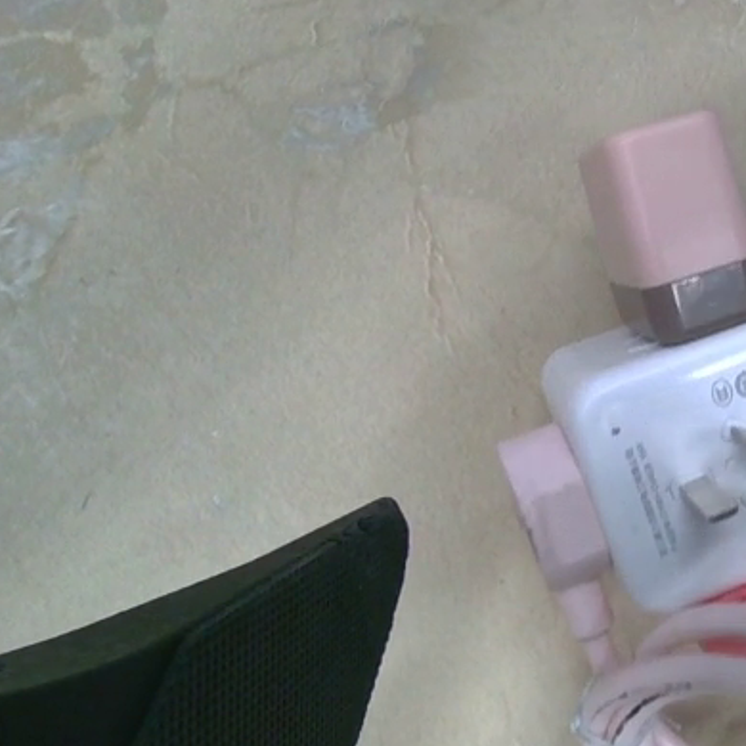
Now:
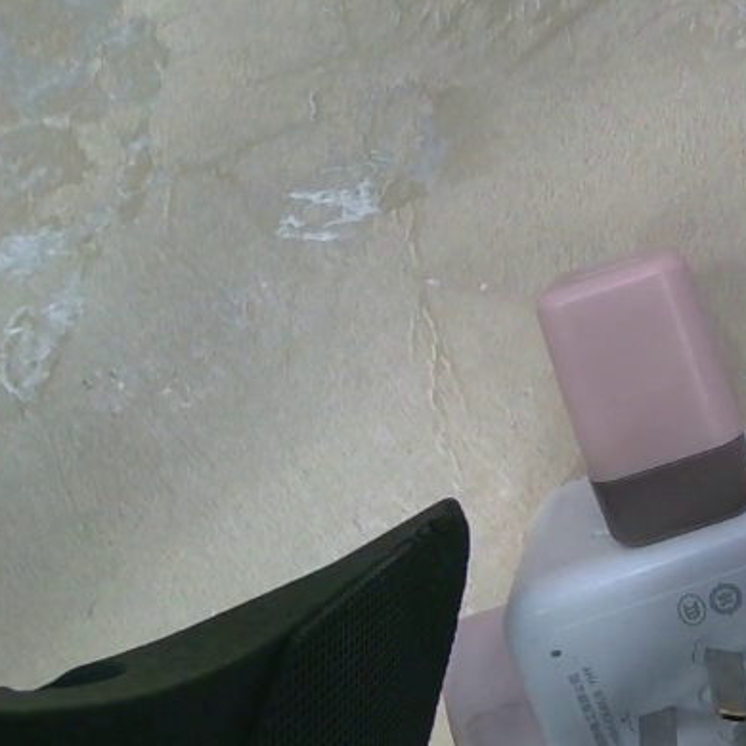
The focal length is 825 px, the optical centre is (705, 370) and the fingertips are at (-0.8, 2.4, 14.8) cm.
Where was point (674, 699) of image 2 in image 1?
[706, 469]
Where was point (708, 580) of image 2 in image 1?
[735, 368]
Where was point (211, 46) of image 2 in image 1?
out of view
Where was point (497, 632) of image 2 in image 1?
[552, 432]
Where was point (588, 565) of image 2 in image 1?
[635, 362]
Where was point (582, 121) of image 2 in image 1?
[553, 56]
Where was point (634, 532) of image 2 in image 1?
[672, 332]
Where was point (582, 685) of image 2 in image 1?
[635, 459]
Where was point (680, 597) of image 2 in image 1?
[713, 382]
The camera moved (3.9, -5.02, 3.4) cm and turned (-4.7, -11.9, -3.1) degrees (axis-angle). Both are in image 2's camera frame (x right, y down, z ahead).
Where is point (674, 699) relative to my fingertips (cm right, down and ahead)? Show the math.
In image 1: (706, 469)
Lens distortion: small
With the camera's turn undone = (706, 469) rotated by (4.7, 11.9, 3.1) degrees = (876, 407)
Shift in y = 407 - 699 = -292 px
Pixels from centre = 407 - 370 = 37 px
Depth = (focal length * move down - pixels from centre * move ahead) / shift = (825 * (-5.02) - 37 * 3.4) / (-292) = (-4141.5 - 125.8) / (-292) = -4267.3 / (-292) = 14.6 cm
Right of the camera = (x - centre x) * depth / focal length = (674 - 705) * 14.6 / 825 = -0.5 cm
Down from the camera = (y - centre y) * depth / focal length = (699 - 370) * 14.6 / 825 = 5.8 cm
Offset = (right, down, depth) - fingertips = (-0.5, 5.8, 14.6) - (-0.8, 2.4, 14.8) = (0.3, 3.4, -0.2) cm
Between the fingers? no
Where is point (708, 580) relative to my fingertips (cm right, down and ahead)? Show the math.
In image 1: (735, 368)
Lens distortion: small
With the camera's turn undone = (735, 368) rotated by (4.7, 11.9, 3.1) degrees = (913, 305)
Shift in y = 305 - 580 = -275 px
Pixels from centre = 305 - 370 = -65 px
Depth = (focal length * move down - pixels from centre * move ahead) / shift = (825 * (-5.02) - (-65) * 3.4) / (-275) = (-4141.5 - (-221)) / (-275) = -3920.5 / (-275) = 14.3 cm
Right of the camera = (x - centre x) * depth / focal length = (708 - 705) * 14.3 / 825 = 0.1 cm
Down from the camera = (y - centre y) * depth / focal length = (580 - 370) * 14.3 / 825 = 3.6 cm
Offset = (right, down, depth) - fingertips = (0.1, 3.6, 14.3) - (-0.8, 2.4, 14.8) = (0.9, 1.2, -0.5) cm
Between the fingers? yes
